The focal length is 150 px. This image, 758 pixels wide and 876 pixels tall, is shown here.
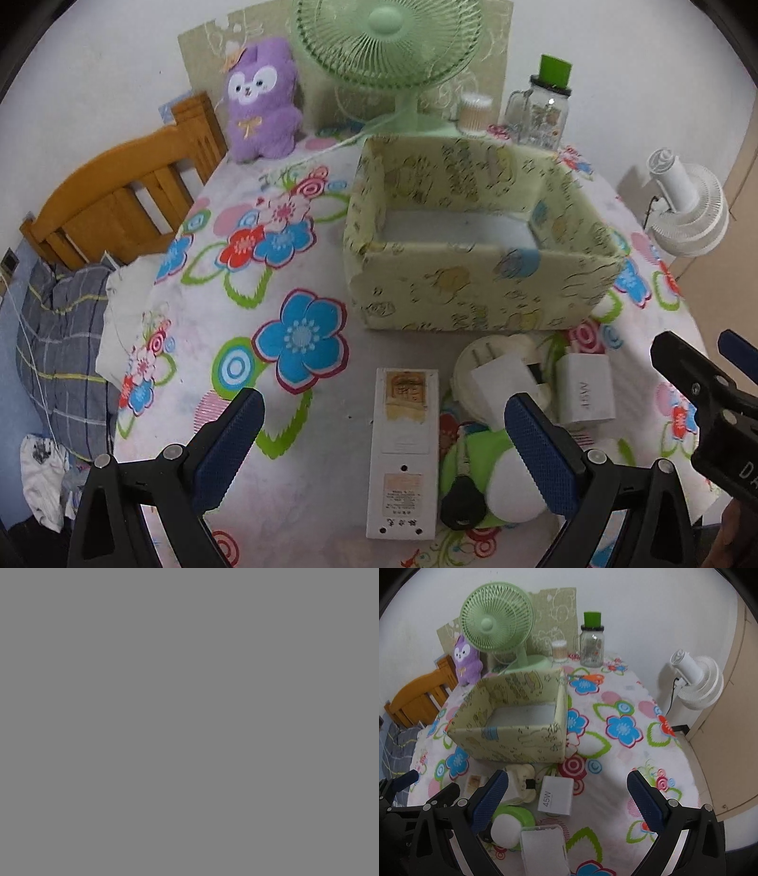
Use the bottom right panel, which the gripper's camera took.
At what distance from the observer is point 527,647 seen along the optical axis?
0.501 metres

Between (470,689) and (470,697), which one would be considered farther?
(470,689)

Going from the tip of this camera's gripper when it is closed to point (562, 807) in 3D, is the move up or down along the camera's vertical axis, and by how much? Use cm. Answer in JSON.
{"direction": "down", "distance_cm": 6.9}

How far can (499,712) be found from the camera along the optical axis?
327mm

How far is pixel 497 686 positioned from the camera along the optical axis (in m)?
0.292

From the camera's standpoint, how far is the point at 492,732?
17.8 centimetres

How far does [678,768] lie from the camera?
0.716 ft

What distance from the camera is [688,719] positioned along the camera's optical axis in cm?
99.3

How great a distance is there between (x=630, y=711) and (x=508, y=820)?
32.5 cm

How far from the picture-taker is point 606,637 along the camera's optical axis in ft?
1.616

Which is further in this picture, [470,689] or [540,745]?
[470,689]

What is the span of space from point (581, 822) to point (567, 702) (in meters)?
0.261

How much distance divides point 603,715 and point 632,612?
480 mm

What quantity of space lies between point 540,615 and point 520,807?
22.80 inches

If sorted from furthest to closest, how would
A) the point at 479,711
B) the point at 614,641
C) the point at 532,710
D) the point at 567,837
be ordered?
the point at 614,641 → the point at 532,710 → the point at 479,711 → the point at 567,837

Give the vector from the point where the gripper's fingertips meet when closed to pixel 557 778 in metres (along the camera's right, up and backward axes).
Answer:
(-0.017, -0.035, -0.081)

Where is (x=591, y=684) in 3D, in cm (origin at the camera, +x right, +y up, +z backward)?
(6.7, 12.8, -39.0)

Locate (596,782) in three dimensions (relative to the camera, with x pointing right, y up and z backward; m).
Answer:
(0.048, -0.085, -0.224)

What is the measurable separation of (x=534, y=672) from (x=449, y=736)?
7.94 inches

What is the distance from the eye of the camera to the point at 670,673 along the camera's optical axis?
62.0 cm

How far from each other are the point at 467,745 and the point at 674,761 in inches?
15.29

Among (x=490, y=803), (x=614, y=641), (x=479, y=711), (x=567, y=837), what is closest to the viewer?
(x=490, y=803)

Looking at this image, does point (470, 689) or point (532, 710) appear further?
point (470, 689)

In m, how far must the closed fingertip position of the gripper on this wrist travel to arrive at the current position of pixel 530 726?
0.077

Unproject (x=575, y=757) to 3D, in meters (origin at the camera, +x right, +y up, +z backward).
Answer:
(0.014, -0.048, -0.257)

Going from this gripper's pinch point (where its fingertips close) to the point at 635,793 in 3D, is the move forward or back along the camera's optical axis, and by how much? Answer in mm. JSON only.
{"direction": "back", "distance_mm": 39}

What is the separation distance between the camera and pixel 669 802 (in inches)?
2.43
